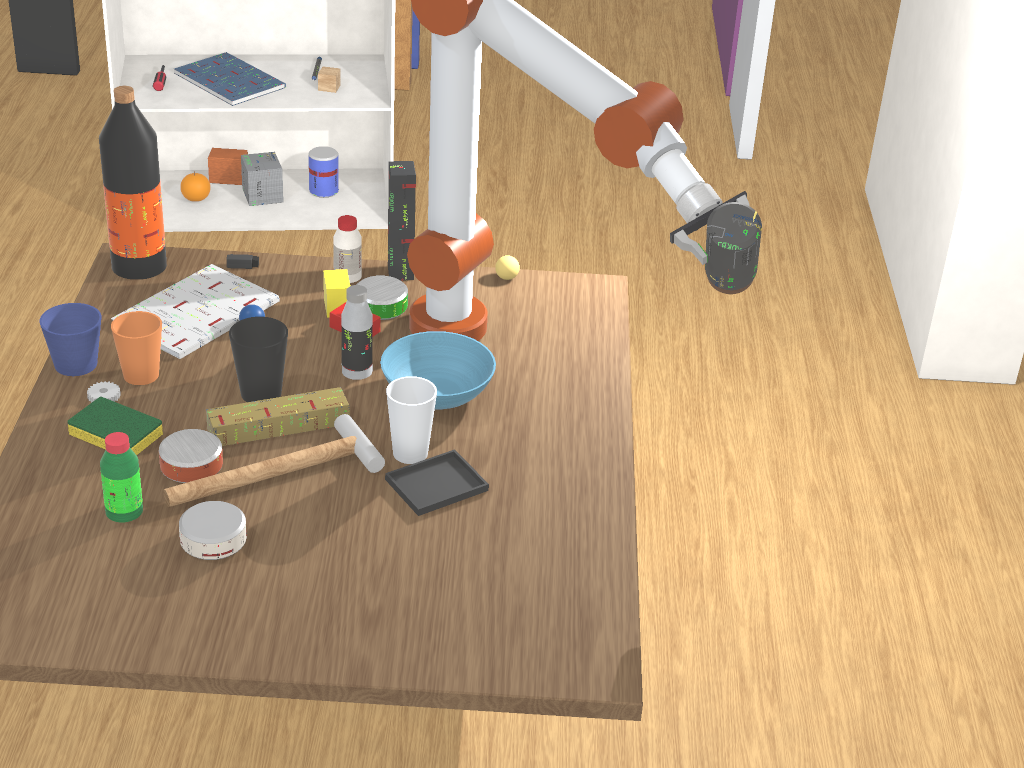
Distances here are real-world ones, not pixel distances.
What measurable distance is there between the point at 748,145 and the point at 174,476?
258.7cm

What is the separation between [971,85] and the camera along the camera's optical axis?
3.376m

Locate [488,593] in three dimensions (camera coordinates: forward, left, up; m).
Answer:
(2.111, 0.030, -0.265)

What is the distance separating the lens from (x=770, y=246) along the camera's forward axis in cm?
411.7

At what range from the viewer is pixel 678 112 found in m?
2.364

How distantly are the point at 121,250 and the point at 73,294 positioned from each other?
3.876ft

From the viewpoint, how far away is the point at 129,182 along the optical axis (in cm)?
258.2

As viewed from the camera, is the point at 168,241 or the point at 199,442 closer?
the point at 199,442

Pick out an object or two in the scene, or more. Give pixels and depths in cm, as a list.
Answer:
- box (401,217): 265.3 cm
- can (190,455): 225.6 cm

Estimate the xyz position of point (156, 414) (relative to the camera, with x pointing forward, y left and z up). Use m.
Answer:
(2.387, 0.508, -0.044)

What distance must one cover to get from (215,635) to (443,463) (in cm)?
44.3

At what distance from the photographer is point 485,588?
83.40 inches

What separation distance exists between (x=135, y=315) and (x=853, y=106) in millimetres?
2908

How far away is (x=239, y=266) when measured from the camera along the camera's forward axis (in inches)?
107.17

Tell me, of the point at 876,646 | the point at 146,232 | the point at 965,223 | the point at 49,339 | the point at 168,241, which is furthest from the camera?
the point at 168,241

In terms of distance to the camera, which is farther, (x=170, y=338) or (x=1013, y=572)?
(x=1013, y=572)

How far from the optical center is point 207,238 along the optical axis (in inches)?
157.90

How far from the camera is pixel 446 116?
236.7 centimetres
